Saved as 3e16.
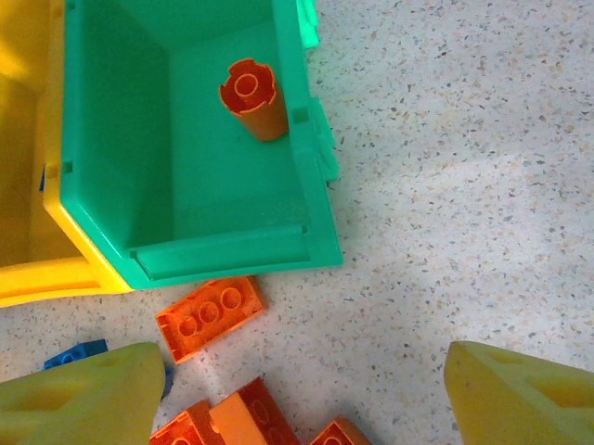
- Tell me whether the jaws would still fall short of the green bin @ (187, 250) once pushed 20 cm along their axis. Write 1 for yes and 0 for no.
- 0
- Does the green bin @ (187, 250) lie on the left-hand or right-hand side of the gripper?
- My answer: left.
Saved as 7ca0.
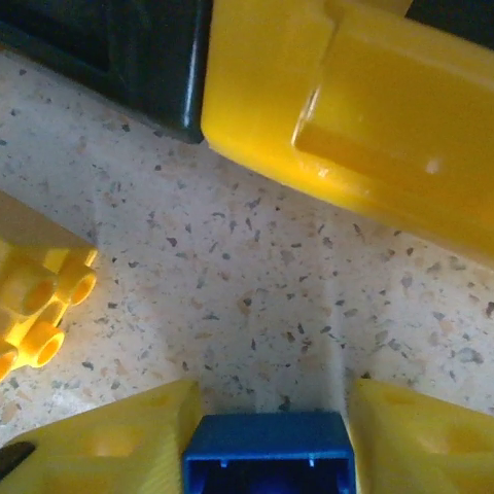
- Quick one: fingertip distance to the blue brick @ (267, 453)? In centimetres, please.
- 1.7 cm in a straight line.
